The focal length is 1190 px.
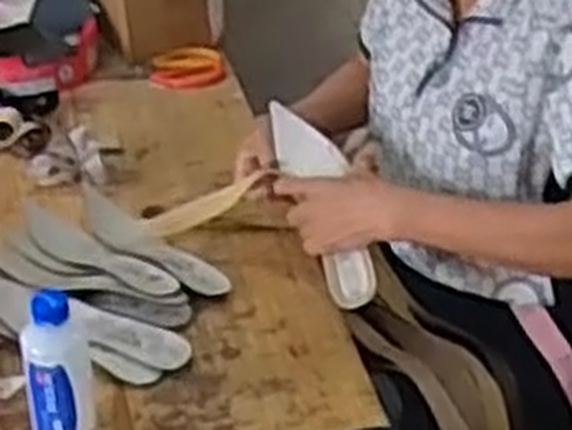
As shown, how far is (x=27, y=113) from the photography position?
1596 mm

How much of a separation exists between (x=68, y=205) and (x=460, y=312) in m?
0.474

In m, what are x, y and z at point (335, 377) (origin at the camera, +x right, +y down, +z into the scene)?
(0.049, 0.159, 1.160)

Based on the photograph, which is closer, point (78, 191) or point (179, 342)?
point (179, 342)

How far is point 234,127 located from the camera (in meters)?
1.613

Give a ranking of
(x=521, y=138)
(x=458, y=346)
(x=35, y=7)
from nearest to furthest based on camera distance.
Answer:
(x=521, y=138) < (x=458, y=346) < (x=35, y=7)

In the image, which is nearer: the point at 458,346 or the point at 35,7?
the point at 458,346

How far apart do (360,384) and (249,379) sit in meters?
0.108

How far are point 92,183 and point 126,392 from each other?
371 millimetres

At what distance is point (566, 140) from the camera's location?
114.2cm

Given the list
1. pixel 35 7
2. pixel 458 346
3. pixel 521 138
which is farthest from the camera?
pixel 35 7

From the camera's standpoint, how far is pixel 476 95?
1228 millimetres

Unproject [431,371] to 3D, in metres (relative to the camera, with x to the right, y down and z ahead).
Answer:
(0.157, 0.168, 1.283)

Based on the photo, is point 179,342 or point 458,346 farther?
point 458,346

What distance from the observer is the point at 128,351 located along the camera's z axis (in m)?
1.159

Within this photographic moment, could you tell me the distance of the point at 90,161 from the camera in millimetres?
1451

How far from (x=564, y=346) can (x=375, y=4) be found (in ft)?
1.462

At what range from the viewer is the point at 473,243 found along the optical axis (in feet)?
3.752

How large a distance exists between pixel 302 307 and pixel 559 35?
0.372m

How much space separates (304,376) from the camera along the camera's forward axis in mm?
1163

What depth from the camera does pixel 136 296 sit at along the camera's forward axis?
4.092 ft

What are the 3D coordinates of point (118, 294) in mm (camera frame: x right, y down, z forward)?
(-177, 84, 1244)

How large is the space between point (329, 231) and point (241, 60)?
780 mm
